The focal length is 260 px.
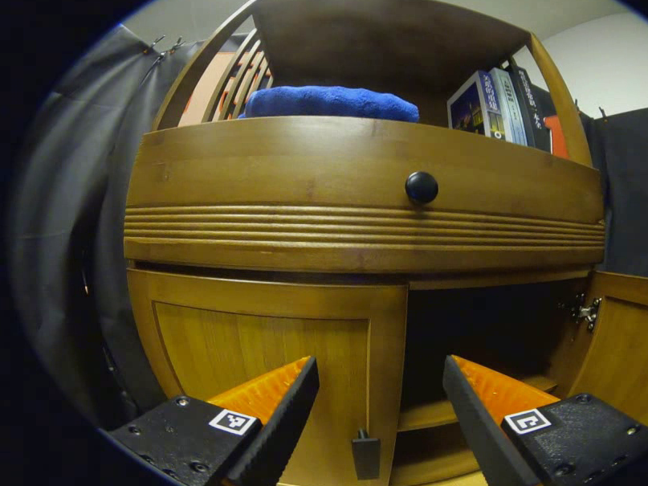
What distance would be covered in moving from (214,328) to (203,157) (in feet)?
0.538

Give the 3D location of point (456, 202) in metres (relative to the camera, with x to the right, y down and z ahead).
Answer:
(0.104, -0.038, 0.182)

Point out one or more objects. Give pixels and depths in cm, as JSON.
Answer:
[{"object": "blue towel", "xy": [331, 102], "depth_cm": 21.0}, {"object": "wooden shoe cabinet", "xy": [359, 167], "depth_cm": 18.5}, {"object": "round black knob", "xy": [422, 187], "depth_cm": 16.9}]

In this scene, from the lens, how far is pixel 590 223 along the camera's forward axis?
0.558 ft

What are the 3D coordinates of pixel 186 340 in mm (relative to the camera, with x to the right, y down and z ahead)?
(-139, 102, 207)

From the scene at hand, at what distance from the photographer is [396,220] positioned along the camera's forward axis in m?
0.186

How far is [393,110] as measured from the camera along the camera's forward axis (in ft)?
0.683

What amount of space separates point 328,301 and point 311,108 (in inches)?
7.66

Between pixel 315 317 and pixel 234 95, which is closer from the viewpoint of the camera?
pixel 315 317

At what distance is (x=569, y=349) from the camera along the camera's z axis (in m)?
0.203

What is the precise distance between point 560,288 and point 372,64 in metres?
0.662

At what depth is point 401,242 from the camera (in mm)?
187

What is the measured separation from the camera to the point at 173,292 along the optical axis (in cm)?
20.2

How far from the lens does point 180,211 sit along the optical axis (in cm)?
19.4

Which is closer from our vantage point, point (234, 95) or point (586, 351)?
point (586, 351)

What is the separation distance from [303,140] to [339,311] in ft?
0.506

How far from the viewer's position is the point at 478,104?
317mm
